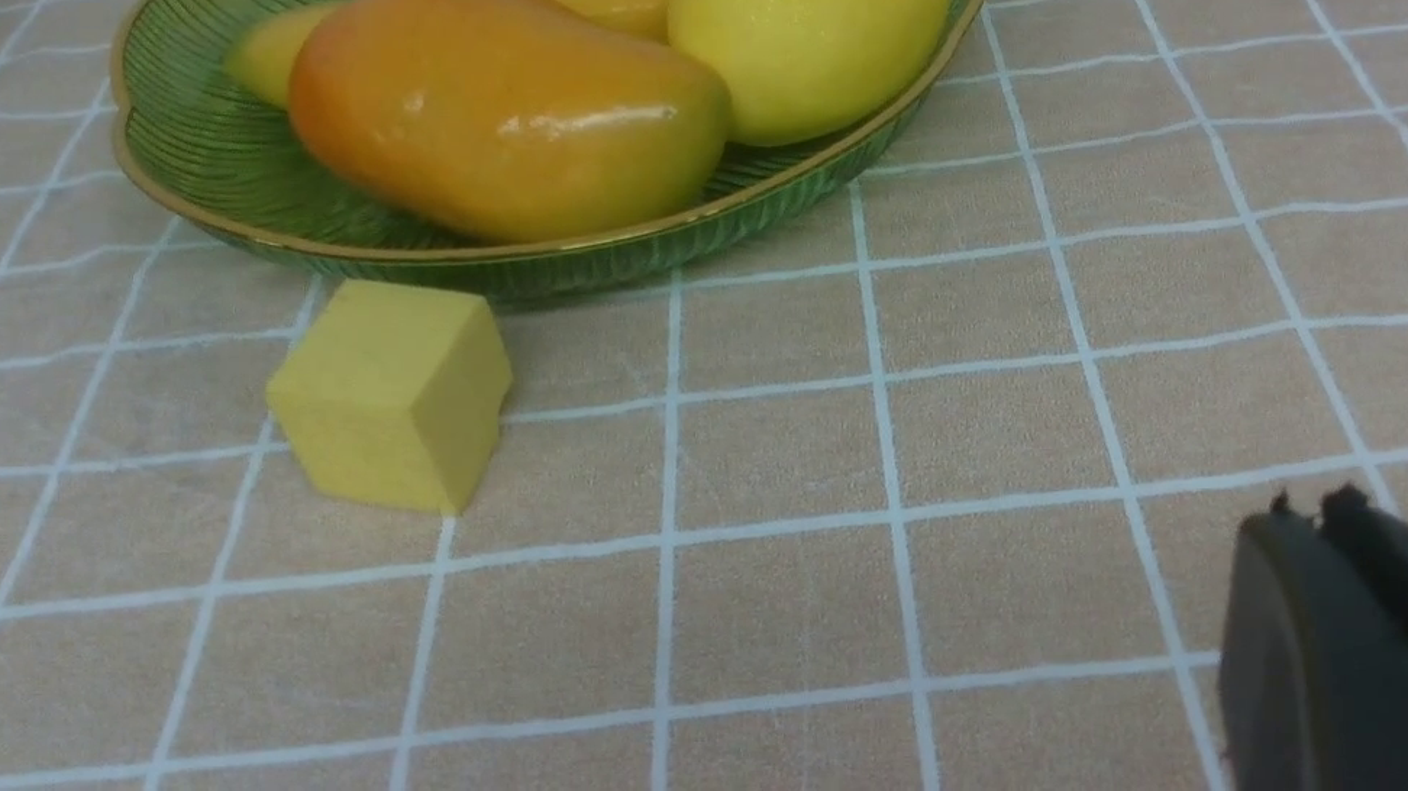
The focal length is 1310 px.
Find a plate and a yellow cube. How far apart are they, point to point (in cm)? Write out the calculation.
Plate: at (210, 139), depth ≈ 36.6 cm
Yellow cube: at (390, 391), depth ≈ 26.8 cm
Difference in the image plane ≈ 10.2 cm
Depth difference = 36.6 − 26.8 = 9.8 cm
Distance = √(difference in the image plane² + depth difference²) = √(10.2² + 9.8²) = 14.1 cm
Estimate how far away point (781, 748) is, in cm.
24.0
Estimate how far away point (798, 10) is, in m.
0.32
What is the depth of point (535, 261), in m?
0.30
